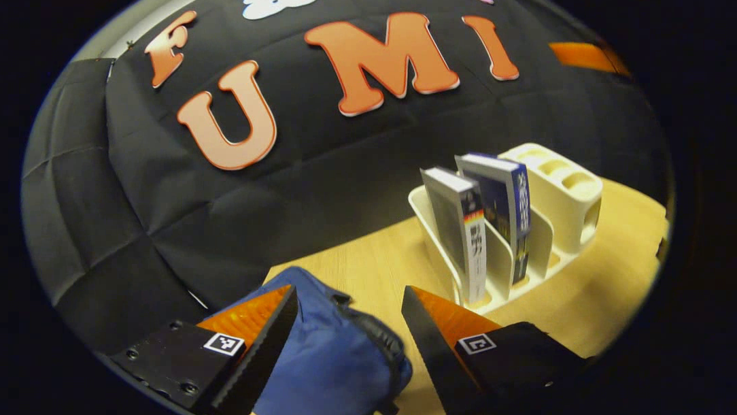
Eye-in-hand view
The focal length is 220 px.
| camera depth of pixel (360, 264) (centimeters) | 59.1 |
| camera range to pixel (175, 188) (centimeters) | 51.1 |
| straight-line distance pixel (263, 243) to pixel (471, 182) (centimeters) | 68.4 |
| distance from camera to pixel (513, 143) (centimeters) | 60.3 |
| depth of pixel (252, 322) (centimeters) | 8.7 |
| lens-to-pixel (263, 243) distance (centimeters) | 69.1 |
